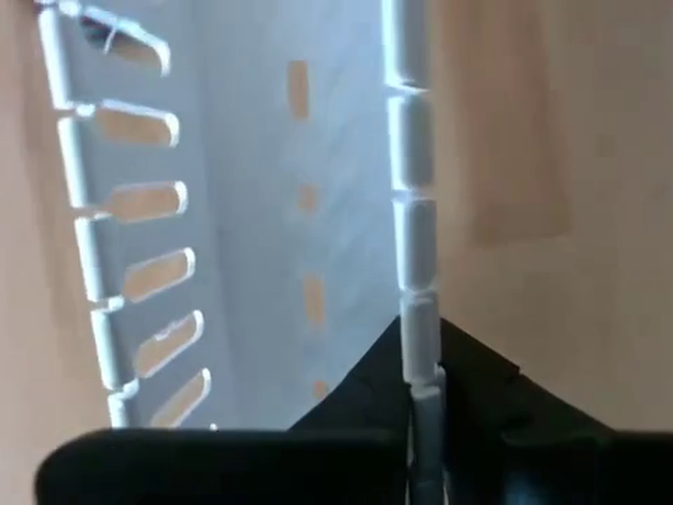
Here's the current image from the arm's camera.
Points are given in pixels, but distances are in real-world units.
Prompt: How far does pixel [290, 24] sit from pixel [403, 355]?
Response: 126 mm.

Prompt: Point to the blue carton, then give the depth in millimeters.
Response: Blue carton not visible.

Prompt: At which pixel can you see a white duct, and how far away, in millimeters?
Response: [244, 211], 160 mm

